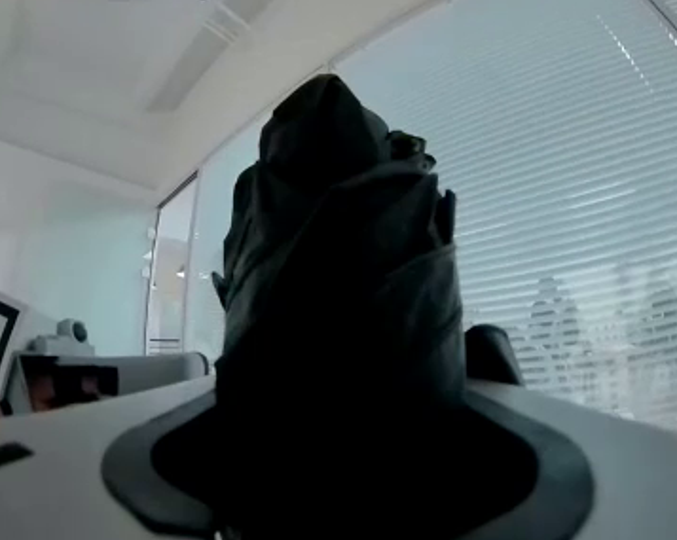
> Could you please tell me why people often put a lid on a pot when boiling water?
A lid keeps the heat in, so the water boils faster.
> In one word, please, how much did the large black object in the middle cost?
Unknown
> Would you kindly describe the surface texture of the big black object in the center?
Creased, with folds
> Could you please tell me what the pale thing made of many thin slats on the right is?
It is a set of window blinds.
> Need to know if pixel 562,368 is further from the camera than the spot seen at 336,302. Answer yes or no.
yes
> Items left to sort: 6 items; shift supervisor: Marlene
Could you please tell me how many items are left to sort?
6 items
